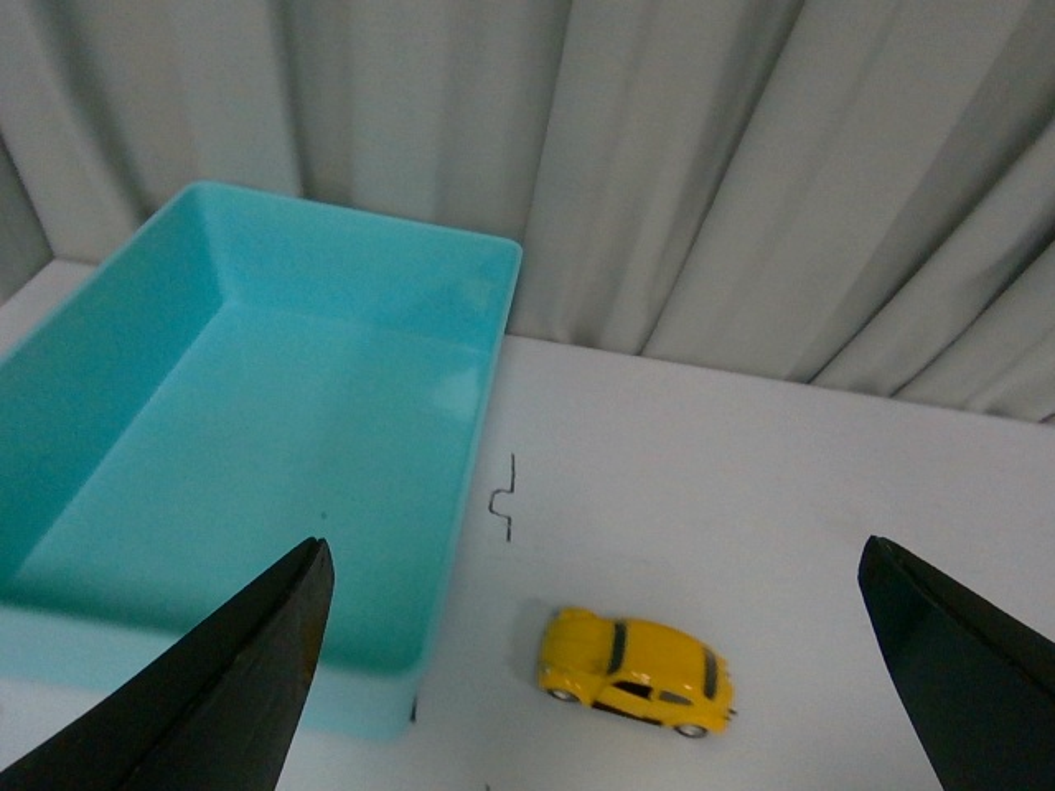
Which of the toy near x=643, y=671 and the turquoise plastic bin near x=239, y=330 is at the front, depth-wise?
The toy is closest.

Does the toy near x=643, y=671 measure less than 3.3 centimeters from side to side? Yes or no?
no

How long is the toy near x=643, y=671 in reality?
around 10.3 centimeters

